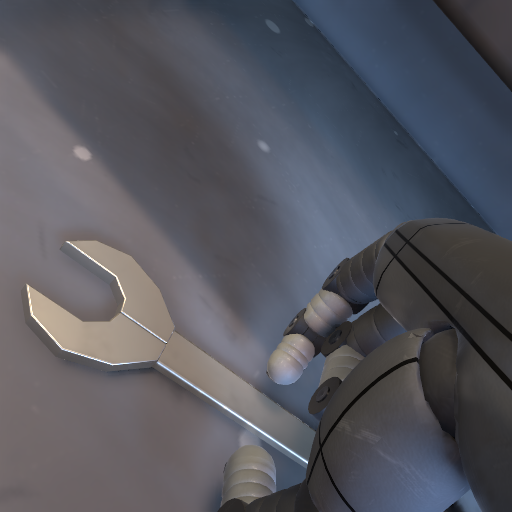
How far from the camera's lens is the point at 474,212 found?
0.391m

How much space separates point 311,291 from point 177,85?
0.391ft

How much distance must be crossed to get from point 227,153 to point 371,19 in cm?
21.7

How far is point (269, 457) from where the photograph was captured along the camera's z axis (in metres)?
0.126

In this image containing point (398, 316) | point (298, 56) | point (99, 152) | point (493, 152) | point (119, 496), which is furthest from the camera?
point (493, 152)

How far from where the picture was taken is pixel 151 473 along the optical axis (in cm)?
13.4

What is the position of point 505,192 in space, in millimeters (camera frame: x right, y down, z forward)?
(196, -50, 378)

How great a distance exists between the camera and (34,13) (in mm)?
201

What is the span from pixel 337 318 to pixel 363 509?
7.7cm

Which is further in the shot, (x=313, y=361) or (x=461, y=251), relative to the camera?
(x=313, y=361)

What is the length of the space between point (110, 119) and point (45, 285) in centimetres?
8.3

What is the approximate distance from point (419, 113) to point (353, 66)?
2.58 inches

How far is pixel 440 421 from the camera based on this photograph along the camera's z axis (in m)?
0.072

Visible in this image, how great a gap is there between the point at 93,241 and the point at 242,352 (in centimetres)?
6.5

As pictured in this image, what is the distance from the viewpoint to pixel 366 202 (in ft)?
0.951

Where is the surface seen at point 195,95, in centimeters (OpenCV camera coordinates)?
(-3.0, -8.0, 24.0)

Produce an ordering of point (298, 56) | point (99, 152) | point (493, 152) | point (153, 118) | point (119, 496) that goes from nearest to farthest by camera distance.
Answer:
point (119, 496)
point (99, 152)
point (153, 118)
point (298, 56)
point (493, 152)

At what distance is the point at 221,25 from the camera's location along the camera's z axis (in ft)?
0.968

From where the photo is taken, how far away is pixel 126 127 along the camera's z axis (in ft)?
0.652

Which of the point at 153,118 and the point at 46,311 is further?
the point at 153,118

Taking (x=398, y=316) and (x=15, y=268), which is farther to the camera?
(x=15, y=268)

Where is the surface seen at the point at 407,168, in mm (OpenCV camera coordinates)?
(111, -64, 355)

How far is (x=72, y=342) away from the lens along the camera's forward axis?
13.3 centimetres
